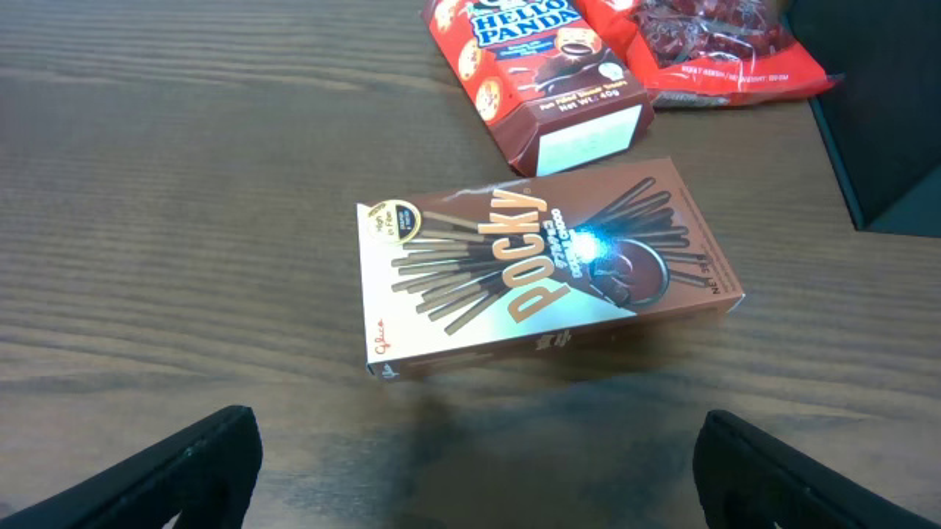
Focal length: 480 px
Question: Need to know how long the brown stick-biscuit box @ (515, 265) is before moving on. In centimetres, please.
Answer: About 14.5 centimetres

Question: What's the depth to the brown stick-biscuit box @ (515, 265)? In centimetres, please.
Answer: About 19.4 centimetres

